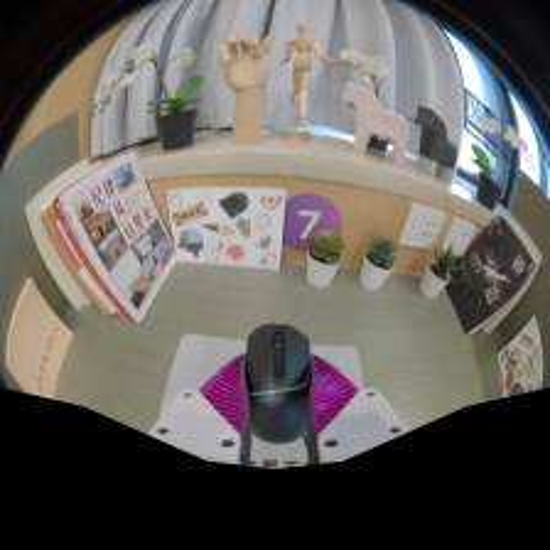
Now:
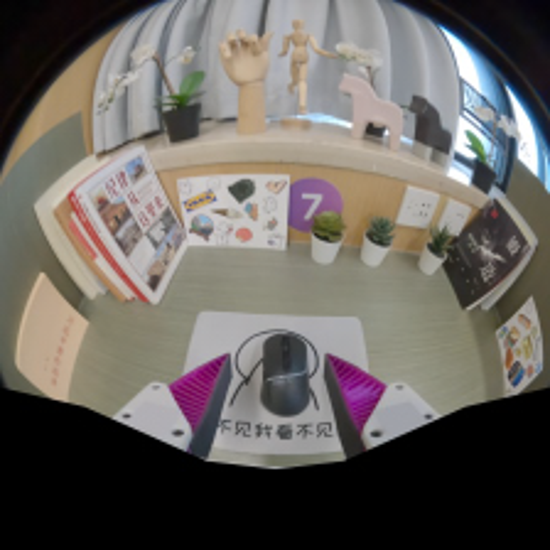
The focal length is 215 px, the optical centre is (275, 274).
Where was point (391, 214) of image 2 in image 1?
[394, 234]
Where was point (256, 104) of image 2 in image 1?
[254, 112]
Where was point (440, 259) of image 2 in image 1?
[443, 281]
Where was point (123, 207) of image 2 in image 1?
[109, 217]
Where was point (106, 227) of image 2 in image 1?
[89, 238]
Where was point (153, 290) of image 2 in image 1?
[136, 308]
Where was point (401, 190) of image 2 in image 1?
[405, 208]
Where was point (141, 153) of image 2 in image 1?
[131, 160]
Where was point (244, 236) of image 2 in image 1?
[235, 254]
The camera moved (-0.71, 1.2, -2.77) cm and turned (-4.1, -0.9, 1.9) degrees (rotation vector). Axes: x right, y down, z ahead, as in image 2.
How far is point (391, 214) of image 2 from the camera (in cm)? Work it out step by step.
In image 1: (394, 234)
Lens distortion: too large to triangulate
Depth by eye ≈ 36.7 cm
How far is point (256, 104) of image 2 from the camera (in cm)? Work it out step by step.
In image 1: (254, 112)
Lens distortion: too large to triangulate
Depth by eye ≈ 28.8 cm
